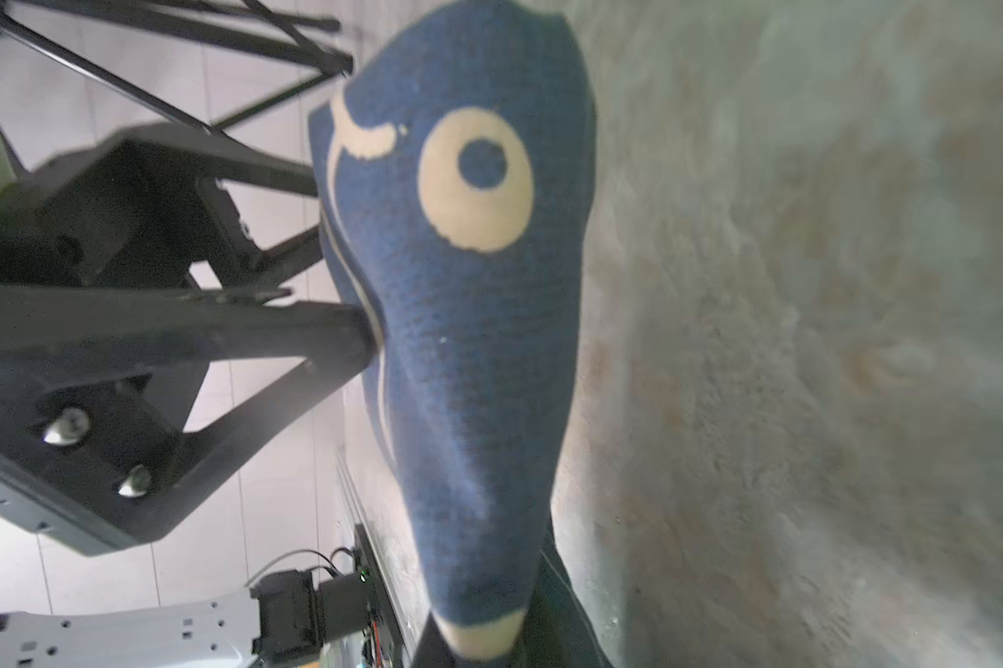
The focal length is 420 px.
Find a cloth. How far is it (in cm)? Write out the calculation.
Position in the image: (454, 139)
Endpoints: (439, 9), (512, 646)
Span in the image = sqrt((512 - 439)^2 + (646 - 9)^2) = 641 px
Physical span ≈ 8.6 cm
Distance = focal length * physical span / span in the image = 420 * 8.6 / 641 = 5.6 cm
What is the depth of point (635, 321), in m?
0.14
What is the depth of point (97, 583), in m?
0.68
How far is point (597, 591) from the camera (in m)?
0.17
